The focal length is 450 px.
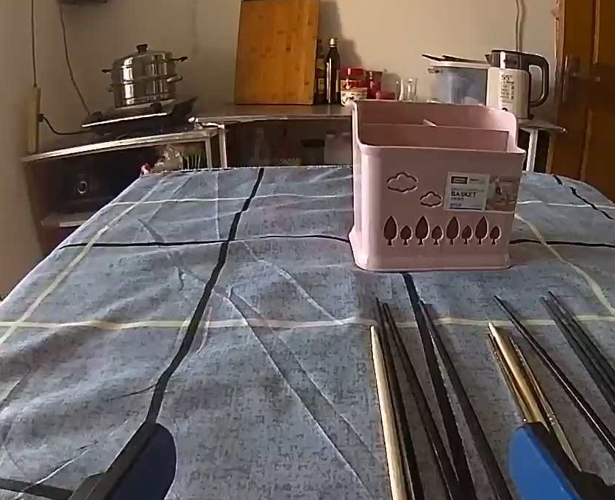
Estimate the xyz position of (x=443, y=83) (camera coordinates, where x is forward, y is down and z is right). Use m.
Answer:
(1.535, -0.622, 0.483)

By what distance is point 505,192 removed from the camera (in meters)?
0.367

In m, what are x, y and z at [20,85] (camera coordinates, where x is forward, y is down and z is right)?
(1.272, -0.599, -1.003)

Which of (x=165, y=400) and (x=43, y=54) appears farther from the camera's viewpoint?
(x=43, y=54)

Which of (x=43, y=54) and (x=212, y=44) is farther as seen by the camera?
(x=212, y=44)

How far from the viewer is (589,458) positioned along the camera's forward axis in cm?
18.3

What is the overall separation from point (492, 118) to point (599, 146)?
1.351m

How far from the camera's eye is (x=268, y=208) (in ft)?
1.739

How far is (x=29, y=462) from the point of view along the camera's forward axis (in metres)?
0.191

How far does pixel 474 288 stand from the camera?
0.352m

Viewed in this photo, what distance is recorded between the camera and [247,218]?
504 mm

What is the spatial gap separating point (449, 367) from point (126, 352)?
8.37 inches

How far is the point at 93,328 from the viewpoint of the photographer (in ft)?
1.024

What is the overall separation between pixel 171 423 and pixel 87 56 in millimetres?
1923

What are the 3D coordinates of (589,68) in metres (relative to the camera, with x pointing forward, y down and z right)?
(1.291, -0.683, 0.976)

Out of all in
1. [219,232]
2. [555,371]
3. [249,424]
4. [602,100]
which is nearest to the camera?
[249,424]

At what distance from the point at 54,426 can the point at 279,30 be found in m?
1.676

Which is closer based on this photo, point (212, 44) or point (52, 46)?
point (52, 46)

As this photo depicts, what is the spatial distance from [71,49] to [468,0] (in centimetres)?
164.5

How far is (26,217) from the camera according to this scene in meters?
1.402

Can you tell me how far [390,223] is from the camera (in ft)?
1.256

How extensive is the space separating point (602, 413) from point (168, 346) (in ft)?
0.921

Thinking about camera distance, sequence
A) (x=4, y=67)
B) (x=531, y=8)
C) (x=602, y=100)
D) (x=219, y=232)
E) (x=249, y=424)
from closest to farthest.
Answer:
(x=249, y=424) → (x=219, y=232) → (x=4, y=67) → (x=602, y=100) → (x=531, y=8)
